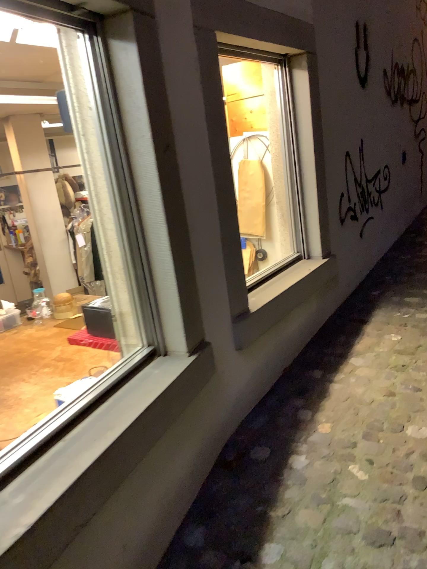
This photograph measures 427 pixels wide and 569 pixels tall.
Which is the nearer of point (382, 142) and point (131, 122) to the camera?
point (131, 122)

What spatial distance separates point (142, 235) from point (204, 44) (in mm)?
796

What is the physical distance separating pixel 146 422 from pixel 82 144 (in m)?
0.99

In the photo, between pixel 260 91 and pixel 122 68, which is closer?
pixel 122 68

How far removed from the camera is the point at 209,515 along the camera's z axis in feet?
5.46

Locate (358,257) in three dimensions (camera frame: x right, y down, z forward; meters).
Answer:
(1.06, -0.15, 3.42)

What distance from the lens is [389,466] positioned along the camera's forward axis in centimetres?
174

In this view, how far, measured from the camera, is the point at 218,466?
189 centimetres

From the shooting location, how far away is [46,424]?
1.30m

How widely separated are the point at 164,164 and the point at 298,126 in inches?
54.2

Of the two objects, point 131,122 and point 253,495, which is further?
point 253,495

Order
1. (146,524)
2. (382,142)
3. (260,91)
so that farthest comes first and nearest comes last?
(382,142)
(260,91)
(146,524)

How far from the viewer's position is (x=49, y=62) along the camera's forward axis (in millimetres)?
2967

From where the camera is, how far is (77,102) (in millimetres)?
1693

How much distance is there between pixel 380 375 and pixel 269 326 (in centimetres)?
58

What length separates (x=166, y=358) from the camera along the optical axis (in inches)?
69.3

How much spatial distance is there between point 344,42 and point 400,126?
145 centimetres

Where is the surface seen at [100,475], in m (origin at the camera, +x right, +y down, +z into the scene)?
(-0.29, 0.51, 1.23)

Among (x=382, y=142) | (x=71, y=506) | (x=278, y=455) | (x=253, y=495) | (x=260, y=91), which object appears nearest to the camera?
(x=71, y=506)

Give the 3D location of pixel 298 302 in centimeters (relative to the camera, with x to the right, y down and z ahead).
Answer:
(47, 13, 258)

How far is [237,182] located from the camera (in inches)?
90.8

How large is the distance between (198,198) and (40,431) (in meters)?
1.00

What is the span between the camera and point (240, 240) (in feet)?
7.56
